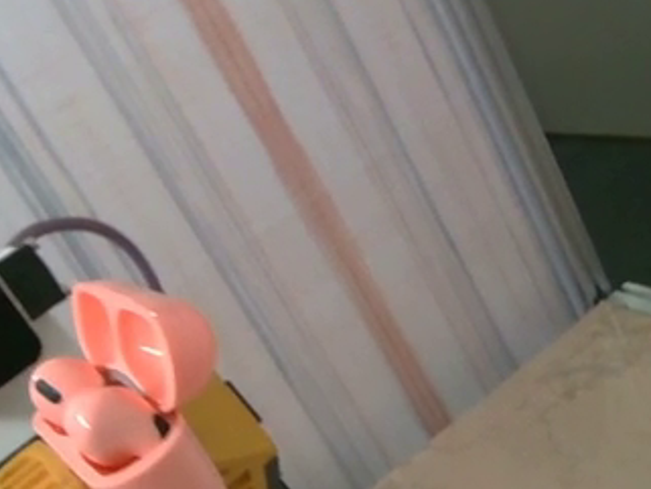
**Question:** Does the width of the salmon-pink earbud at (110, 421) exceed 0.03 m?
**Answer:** no

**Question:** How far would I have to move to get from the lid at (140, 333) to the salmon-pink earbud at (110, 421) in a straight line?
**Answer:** 0.018 m

